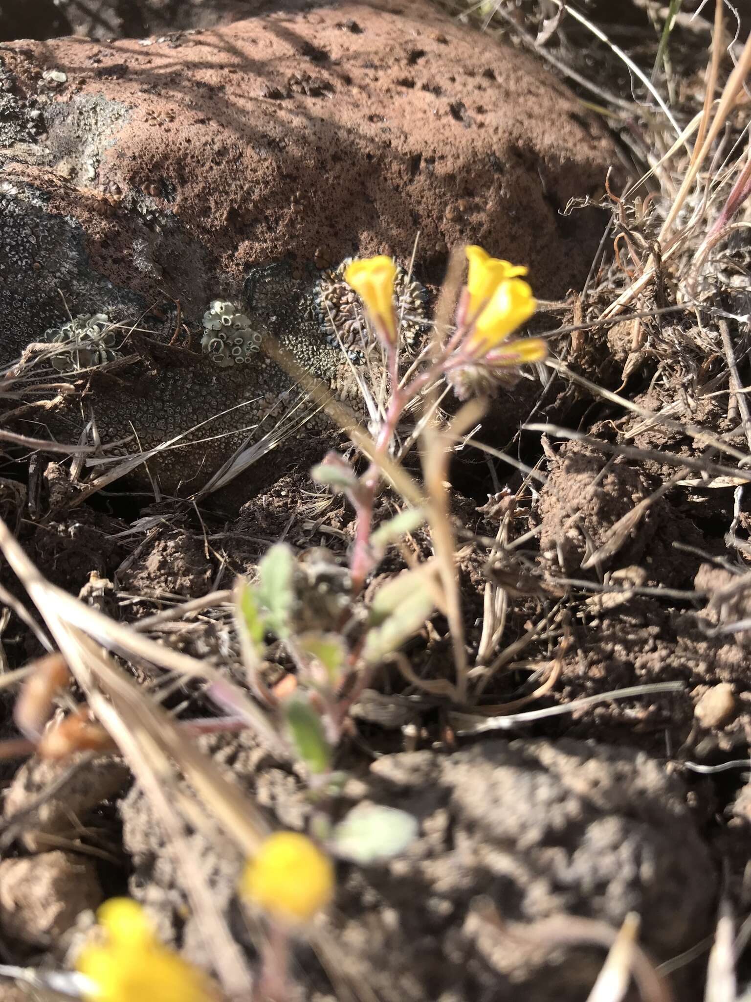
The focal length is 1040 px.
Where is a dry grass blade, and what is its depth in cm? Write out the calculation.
Location: (552, 711)
Edges: (453, 728), (682, 684)
Size in the image = sqrt((682 - 453)^2 + (728 - 684)^2) = 233 px
True size: about 2.8 cm
Distance = focal length * true size / size in the image = 1040 * 2.8 / 233 = 12.5 cm
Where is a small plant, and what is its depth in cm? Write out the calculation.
Location: (452, 361)
Edges: (352, 586), (499, 259)
Size in the image = sqrt((499 - 352)^2 + (586 - 259)^2) = 359 px
True size: about 4.3 cm
Distance = focal length * true size / size in the image = 1040 * 4.3 / 359 = 12.5 cm
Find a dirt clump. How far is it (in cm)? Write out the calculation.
Location: (611, 518)
Edges: (547, 480), (695, 564)
Size in the image = sqrt((695 - 547)^2 + (564 - 480)^2) = 170 px
True size: about 2.4 cm
Distance = focal length * true size / size in the image = 1040 * 2.4 / 170 = 14.7 cm
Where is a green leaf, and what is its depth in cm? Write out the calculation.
Location: (277, 588)
Edges: (276, 543), (280, 638)
Size in the image = sqrt((280 - 276)^2 + (638 - 543)^2) = 95 px
True size: about 1.1 cm
Distance = focal length * true size / size in the image = 1040 * 1.1 / 95 = 12.0 cm
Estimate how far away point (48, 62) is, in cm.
17.7
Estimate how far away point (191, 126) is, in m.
0.17
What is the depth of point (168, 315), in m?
0.16
